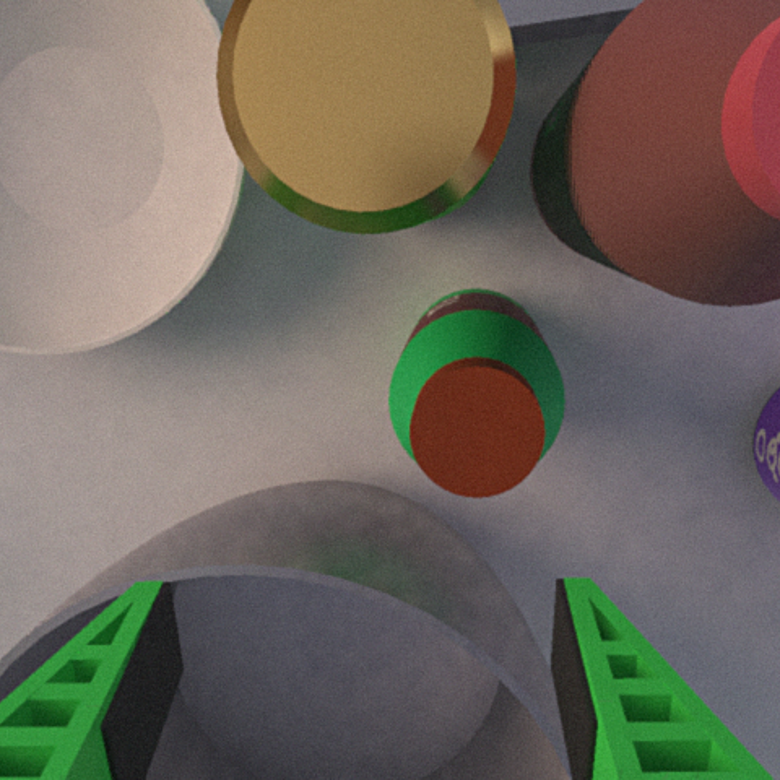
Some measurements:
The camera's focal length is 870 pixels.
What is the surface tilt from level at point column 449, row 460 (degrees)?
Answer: 0
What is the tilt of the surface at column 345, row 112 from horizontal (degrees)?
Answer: 0
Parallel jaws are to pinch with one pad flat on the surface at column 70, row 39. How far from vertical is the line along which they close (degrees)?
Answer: 24
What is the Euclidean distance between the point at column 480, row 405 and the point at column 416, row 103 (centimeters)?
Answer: 7
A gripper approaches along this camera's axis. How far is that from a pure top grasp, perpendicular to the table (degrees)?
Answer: 13
